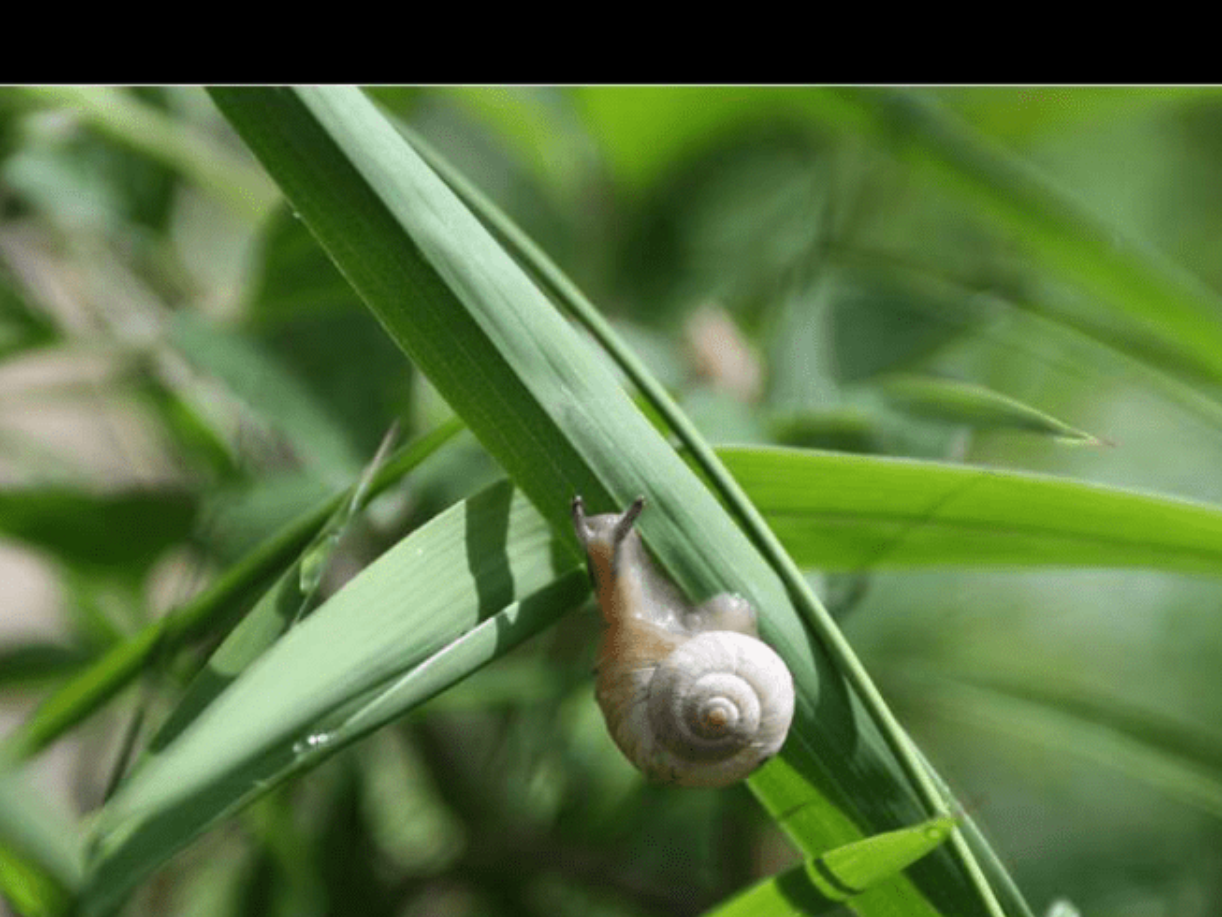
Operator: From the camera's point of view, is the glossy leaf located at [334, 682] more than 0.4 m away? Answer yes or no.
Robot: no
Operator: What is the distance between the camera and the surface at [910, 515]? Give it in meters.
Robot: 0.177 m
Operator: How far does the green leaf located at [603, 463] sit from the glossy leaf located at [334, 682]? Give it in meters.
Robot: 0.026 m
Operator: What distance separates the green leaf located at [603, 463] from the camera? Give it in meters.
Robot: 0.159 m
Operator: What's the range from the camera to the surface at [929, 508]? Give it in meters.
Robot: 0.176 m
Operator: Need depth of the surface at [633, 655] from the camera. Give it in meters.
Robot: 0.172 m
